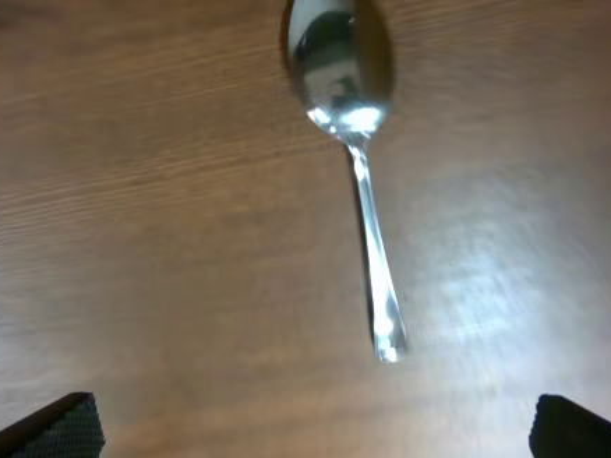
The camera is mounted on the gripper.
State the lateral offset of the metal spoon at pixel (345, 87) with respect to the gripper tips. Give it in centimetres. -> 1.3 cm right.
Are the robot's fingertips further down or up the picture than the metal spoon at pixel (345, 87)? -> Down.
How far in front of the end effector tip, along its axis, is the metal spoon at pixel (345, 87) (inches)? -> Around 4.7 in.
